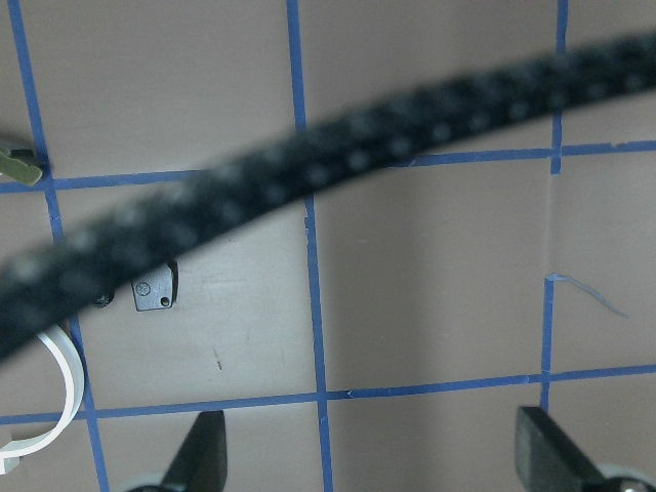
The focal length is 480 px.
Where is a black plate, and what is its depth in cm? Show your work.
Location: (156, 292)
Endpoints: (132, 290), (178, 283)
Span in pixels = √((178 − 132)² + (290 − 283)²) = 47 px
Physical span ≈ 4.4 cm
Depth = focal length × physical span ÷ span in pixels = 480 × 4.4 ÷ 47 = 44.9 cm
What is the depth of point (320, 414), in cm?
51.0
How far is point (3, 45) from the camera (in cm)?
41.6
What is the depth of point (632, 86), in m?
0.15
